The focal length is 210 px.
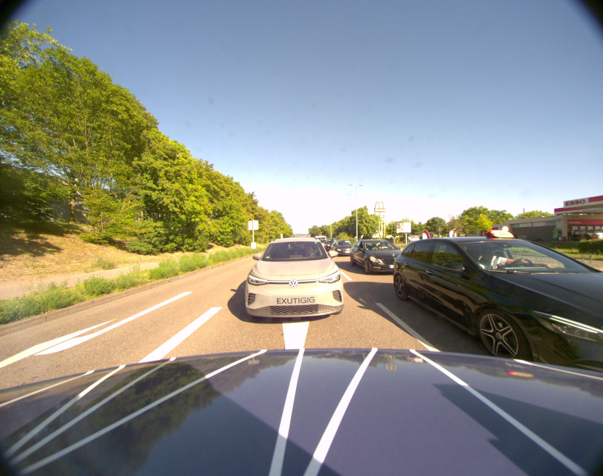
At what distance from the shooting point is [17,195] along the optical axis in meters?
9.52

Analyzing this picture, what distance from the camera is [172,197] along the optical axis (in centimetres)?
1474

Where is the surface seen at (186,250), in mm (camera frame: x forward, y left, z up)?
(19374, 10389, -1111)

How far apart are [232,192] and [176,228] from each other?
52.7 feet

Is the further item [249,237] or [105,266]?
[249,237]

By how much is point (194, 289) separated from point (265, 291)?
5.48 meters

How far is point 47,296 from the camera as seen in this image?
6.02 metres

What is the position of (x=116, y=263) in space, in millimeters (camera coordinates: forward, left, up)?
(11821, 10158, -1384)

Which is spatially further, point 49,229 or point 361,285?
point 49,229

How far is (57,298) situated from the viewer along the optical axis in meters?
5.45

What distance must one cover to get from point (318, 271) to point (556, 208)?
51660 mm

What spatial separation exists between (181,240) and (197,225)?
9.36 feet

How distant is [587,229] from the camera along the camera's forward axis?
3468 cm

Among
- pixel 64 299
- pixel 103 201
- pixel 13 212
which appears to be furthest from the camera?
pixel 103 201

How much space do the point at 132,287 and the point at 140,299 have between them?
561 mm

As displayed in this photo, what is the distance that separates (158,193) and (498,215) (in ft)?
275

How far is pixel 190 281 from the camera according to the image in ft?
31.6

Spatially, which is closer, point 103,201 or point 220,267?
point 220,267

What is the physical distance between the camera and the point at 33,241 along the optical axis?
35.0 feet

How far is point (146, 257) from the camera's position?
14.7 meters

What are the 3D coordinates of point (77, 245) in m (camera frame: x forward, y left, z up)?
(12.12, 12.59, -0.42)

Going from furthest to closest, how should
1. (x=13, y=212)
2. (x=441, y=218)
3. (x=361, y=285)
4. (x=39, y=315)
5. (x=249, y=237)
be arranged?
1. (x=441, y=218)
2. (x=249, y=237)
3. (x=13, y=212)
4. (x=361, y=285)
5. (x=39, y=315)

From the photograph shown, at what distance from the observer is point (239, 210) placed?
1191 inches
